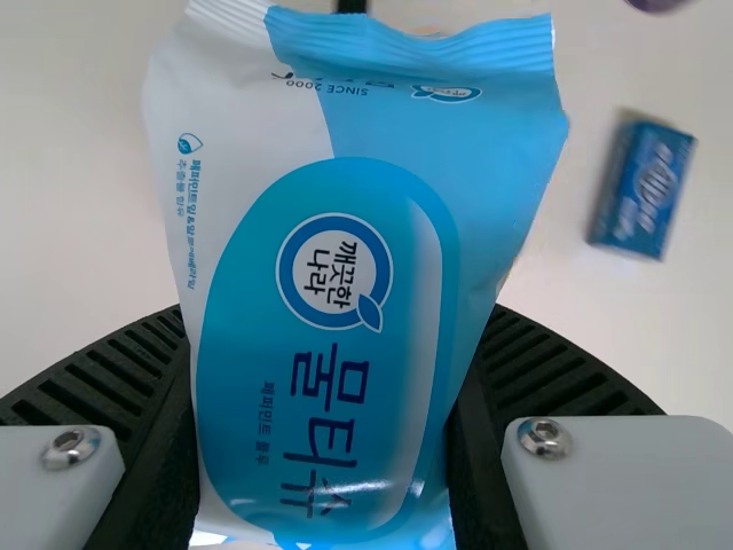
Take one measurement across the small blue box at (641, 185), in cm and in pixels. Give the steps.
True size ~ 7.5 cm
Endpoints: (623, 250), (659, 122)
Size in the image = sqrt((659 - 623)**2 + (250 - 122)**2) = 133 px
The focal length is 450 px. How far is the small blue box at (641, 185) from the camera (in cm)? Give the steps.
Distance = focal length * true size / size in the image = 450 * 7.5 / 133 = 25.4 cm
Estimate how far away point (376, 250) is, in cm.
7.3
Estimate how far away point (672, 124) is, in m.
0.283
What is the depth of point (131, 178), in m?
0.258
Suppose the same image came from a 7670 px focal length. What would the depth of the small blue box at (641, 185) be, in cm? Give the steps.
Distance = focal length * true size / size in the image = 7670 * 7.5 / 133 = 432.5 cm
